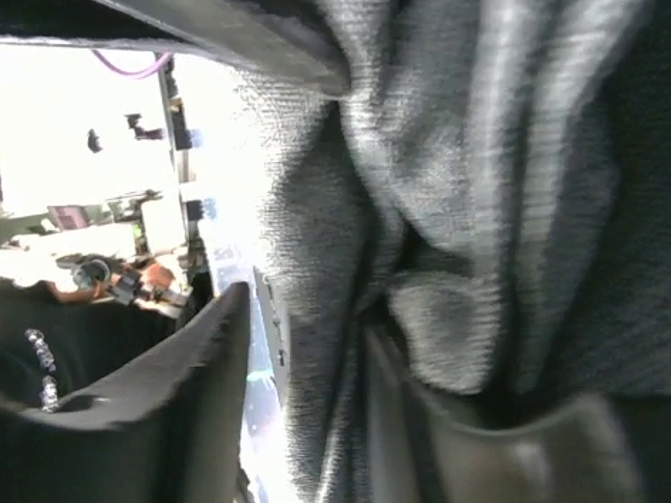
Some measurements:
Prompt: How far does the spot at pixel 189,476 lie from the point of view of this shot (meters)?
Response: It's about 0.080 meters away.

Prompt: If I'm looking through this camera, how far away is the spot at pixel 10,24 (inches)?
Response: The depth is 3.6 inches.

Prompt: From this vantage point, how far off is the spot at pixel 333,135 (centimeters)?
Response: Around 9.8 centimeters.

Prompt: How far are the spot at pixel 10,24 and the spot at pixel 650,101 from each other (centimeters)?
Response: Somewhere around 10.0 centimeters.

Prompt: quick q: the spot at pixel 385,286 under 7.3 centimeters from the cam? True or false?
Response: false

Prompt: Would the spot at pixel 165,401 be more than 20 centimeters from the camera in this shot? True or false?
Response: false

